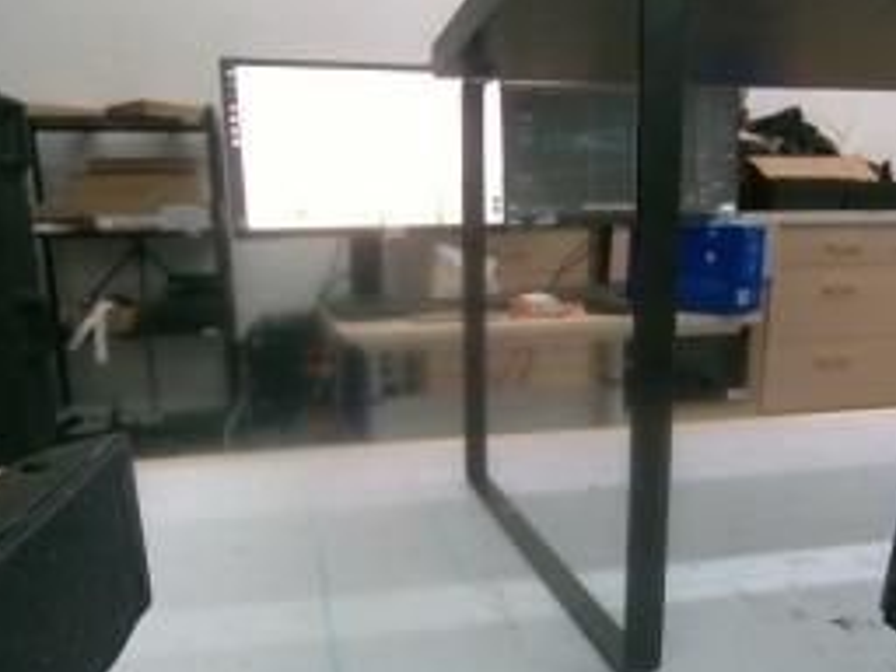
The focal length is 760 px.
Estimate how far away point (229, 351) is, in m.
2.827
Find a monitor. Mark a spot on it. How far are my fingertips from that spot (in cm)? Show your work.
Where the fingertips would meet: pixel (499, 457), depth ≈ 11.4 cm
Monitor: pixel (344, 127), depth ≈ 160.2 cm
Forward = object depth - fingertip depth = 160.2 - 11.4 = 148.8 cm
Right of the fingertips ≈ -20.1 cm
Down from the fingertips ≈ -59.8 cm
Straight-line distance = sqrt(forward^2 + right^2 + down^2) = sqrt(148.8^2 + (-20.1)^2 + (-59.8)^2) = 161.6 cm
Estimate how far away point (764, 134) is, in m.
2.967
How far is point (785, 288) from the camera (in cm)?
276.6
